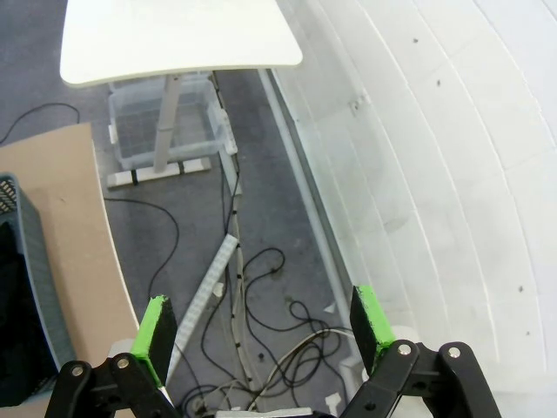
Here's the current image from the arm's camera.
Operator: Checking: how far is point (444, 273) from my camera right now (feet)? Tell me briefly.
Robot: Around 3 ft.
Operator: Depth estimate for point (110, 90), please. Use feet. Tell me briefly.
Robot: Estimated at 4 ft.
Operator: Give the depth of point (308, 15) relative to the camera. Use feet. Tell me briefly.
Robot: Its depth is about 4 ft.
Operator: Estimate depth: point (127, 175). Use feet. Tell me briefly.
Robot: Estimated at 4 ft.
